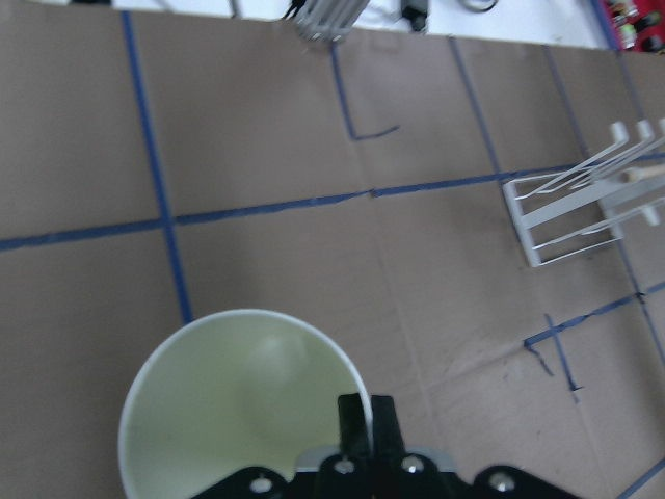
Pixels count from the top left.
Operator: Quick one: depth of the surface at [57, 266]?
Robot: 41.7 cm.
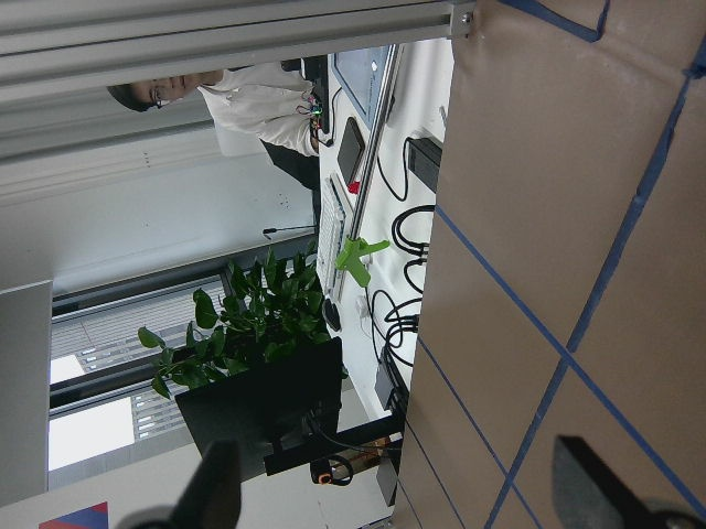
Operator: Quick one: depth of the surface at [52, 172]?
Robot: 324.0 cm.
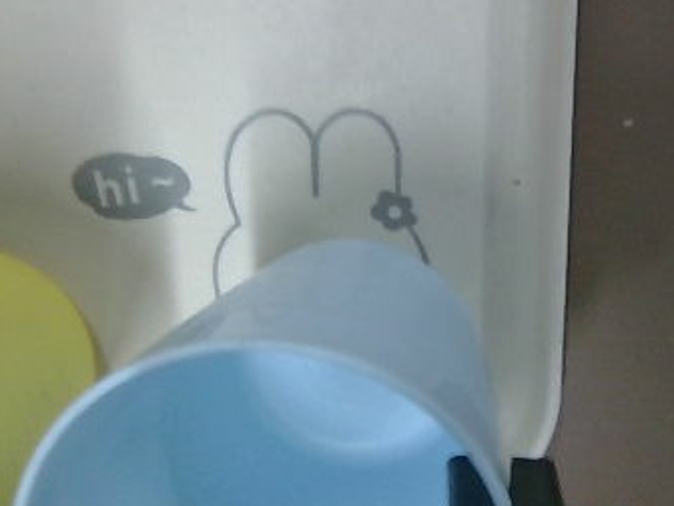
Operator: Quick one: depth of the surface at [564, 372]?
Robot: 26.1 cm.
